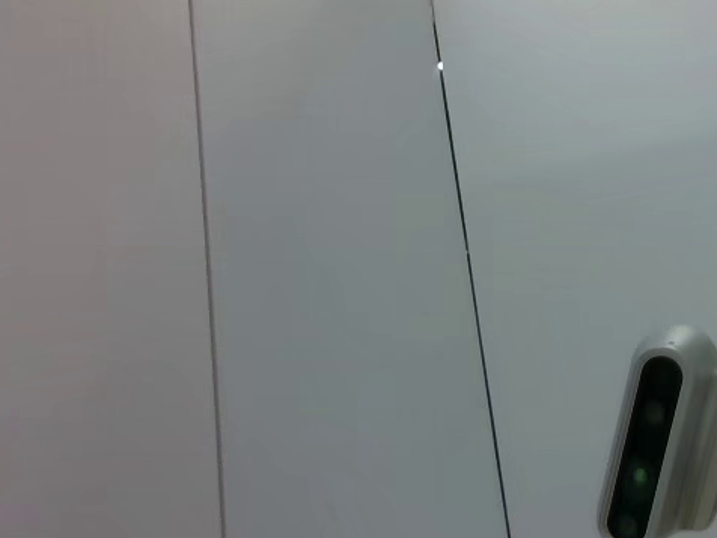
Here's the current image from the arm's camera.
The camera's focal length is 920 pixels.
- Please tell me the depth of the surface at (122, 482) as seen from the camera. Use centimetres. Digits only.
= 48.1
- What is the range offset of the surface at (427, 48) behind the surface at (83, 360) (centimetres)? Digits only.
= 55.0
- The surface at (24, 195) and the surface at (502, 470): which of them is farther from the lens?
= surface at (502, 470)
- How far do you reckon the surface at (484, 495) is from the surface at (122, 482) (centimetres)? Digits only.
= 45.5
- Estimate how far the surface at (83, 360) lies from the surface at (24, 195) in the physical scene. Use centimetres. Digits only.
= 9.0
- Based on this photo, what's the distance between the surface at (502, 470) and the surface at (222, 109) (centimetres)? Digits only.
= 46.5
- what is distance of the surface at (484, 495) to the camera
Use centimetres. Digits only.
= 85.4
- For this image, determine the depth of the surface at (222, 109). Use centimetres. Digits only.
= 65.9
